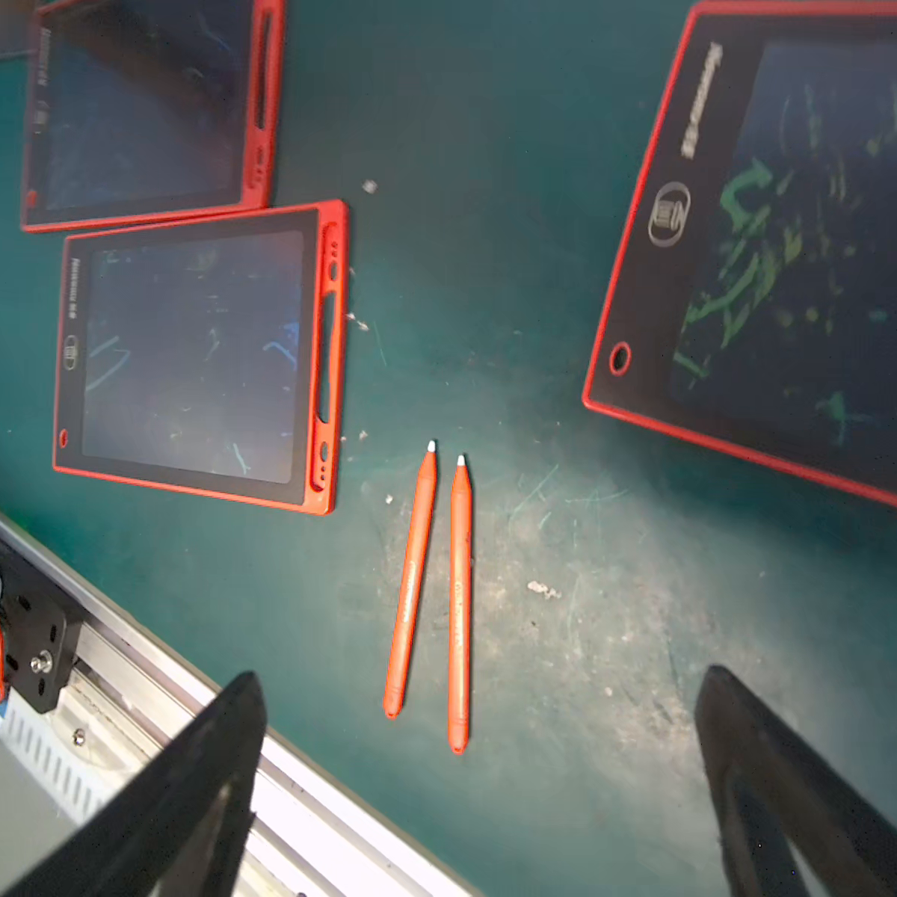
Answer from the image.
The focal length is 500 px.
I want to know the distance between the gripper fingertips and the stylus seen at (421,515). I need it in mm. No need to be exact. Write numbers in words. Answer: One hundred thirty-four millimetres
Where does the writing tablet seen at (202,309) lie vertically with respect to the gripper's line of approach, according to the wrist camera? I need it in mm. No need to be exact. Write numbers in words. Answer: Up thirteen millimetres
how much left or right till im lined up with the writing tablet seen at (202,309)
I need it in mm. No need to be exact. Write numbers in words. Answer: Left one hundred fifty-three millimetres
